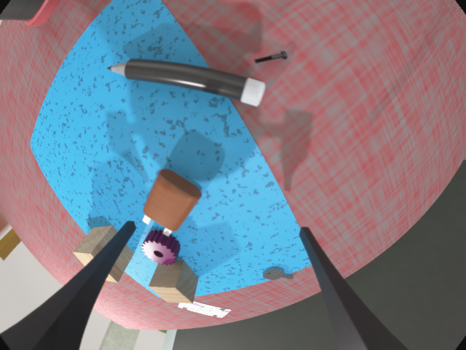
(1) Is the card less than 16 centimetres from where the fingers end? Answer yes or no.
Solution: no
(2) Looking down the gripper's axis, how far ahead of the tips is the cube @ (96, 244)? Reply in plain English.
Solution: I'd say 1.6 centimetres.
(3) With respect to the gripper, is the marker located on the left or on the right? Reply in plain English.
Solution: Hmm, left.
